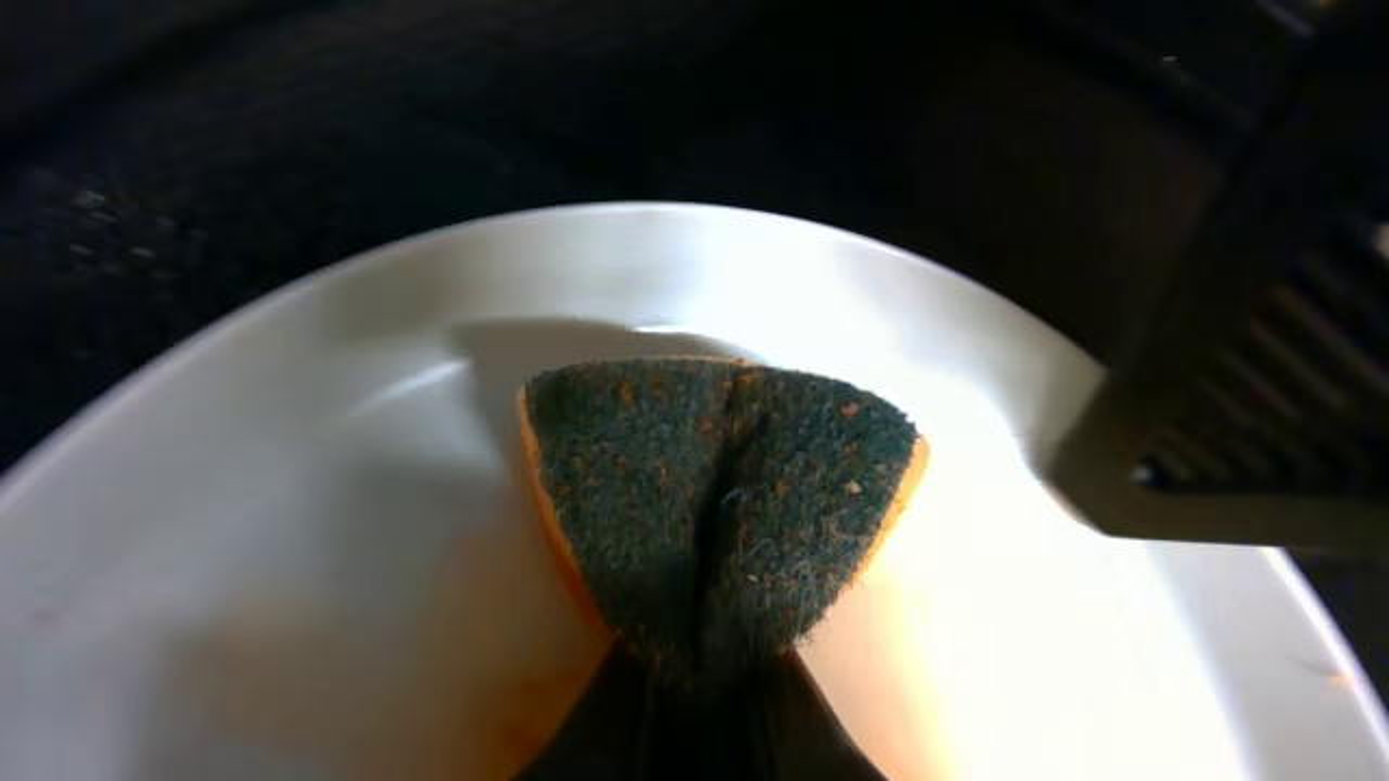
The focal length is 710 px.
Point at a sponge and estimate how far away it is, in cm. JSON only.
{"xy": [725, 469], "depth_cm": 8.5}
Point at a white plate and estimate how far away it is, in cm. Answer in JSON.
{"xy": [287, 610], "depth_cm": 9.6}
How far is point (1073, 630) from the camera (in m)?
0.111
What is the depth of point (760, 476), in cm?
8.4
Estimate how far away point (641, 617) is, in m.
0.081
